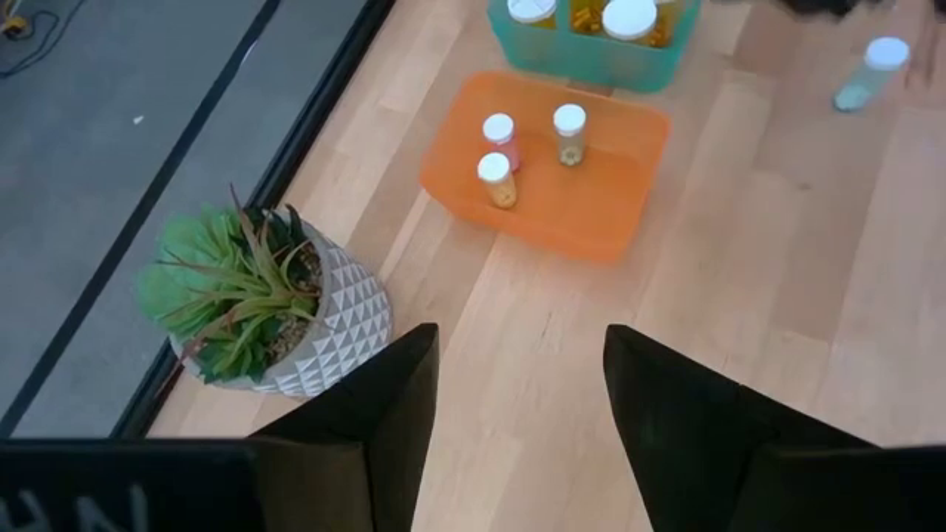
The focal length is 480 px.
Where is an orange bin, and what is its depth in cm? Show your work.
Pixel: (572, 215)
Opposite edges: (442, 123), (645, 194)
Size in pixels = sqrt((645 - 442)**2 + (194 - 123)**2) = 215 px
Actual size ~ 19.5 cm
Distance = focal length * actual size / size in pixels = 480 * 19.5 / 215 = 43.5 cm
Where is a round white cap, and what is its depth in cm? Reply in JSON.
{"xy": [889, 50], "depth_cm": 36.6}
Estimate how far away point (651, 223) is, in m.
0.426
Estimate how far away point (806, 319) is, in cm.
37.5
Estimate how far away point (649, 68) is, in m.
0.426
